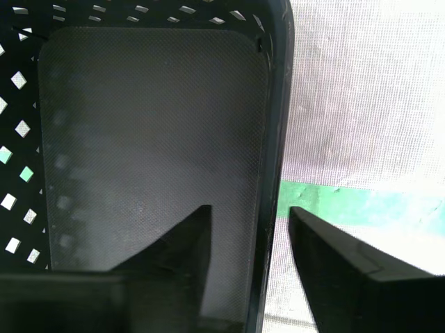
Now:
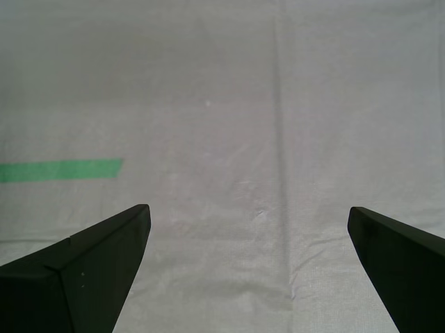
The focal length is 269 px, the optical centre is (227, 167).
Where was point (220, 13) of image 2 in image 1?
out of view
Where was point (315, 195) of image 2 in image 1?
out of view
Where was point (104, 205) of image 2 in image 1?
out of view
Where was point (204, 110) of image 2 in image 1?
out of view
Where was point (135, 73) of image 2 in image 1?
out of view
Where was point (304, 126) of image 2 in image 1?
out of view
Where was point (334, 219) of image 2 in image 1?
out of view
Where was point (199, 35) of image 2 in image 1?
out of view
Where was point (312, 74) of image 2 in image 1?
out of view
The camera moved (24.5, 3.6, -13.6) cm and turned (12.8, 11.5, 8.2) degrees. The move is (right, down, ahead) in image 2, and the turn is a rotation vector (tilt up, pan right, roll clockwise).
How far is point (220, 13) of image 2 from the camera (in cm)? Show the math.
Same point in image 1: out of view, so can't triangulate
Depth ≈ 27.4 cm
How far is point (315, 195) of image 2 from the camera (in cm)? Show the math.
Same point in image 1: out of view, so can't triangulate
Depth ≈ 27.3 cm
